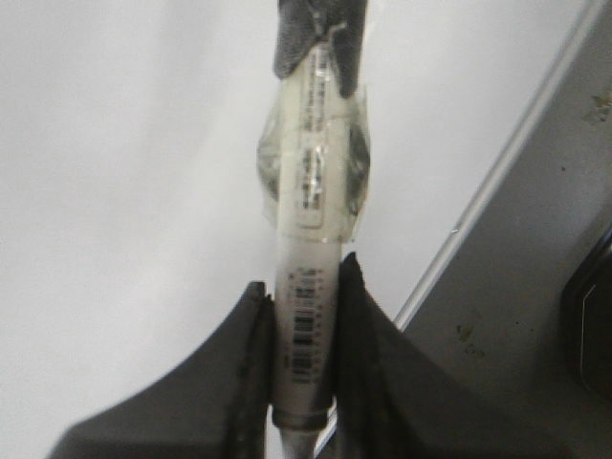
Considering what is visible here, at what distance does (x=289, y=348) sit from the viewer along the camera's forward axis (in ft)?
0.35

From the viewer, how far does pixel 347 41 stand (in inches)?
4.17

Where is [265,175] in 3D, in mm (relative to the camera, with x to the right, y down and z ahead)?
(-10, -8, 112)

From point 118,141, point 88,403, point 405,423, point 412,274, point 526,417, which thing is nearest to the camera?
point 405,423

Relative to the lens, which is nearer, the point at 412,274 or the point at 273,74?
the point at 273,74

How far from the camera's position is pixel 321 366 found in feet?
0.35

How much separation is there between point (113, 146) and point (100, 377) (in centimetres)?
13.8

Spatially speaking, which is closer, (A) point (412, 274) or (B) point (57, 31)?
(B) point (57, 31)

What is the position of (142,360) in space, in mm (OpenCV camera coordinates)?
(-95, 88, 273)

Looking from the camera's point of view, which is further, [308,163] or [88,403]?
[88,403]

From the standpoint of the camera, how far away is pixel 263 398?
10.0cm

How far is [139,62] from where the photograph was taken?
0.649 feet

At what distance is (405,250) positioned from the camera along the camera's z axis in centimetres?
33.7

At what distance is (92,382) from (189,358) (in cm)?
21.7

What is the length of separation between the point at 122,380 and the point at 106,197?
0.12m

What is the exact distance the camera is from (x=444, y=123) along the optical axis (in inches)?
11.68

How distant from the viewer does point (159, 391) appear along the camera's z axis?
7.1 centimetres

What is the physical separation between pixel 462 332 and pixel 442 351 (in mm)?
66

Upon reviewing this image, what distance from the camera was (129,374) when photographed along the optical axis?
0.897ft

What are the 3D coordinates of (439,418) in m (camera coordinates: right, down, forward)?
(0.018, 0.029, 0.066)

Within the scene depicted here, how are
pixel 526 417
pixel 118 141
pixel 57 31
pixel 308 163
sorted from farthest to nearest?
pixel 526 417, pixel 118 141, pixel 57 31, pixel 308 163

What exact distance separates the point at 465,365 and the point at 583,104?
593mm

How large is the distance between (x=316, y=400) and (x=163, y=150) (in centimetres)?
15.0
